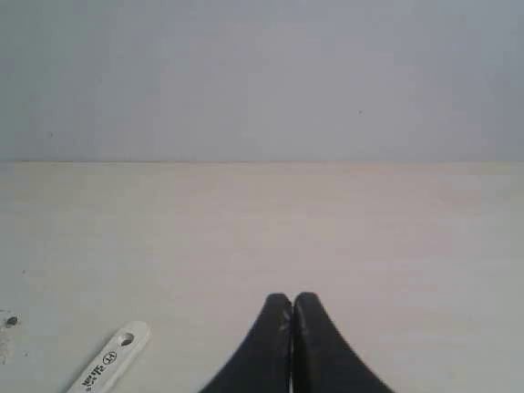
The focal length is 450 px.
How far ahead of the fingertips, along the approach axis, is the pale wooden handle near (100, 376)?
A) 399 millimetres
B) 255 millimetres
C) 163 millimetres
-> C)
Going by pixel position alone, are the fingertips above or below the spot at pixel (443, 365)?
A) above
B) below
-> A)
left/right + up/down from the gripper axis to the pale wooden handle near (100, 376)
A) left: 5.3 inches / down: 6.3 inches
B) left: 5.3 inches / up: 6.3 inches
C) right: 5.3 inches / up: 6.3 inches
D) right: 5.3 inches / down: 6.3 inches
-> A)
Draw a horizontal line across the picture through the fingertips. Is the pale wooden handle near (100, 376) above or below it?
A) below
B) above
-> A)
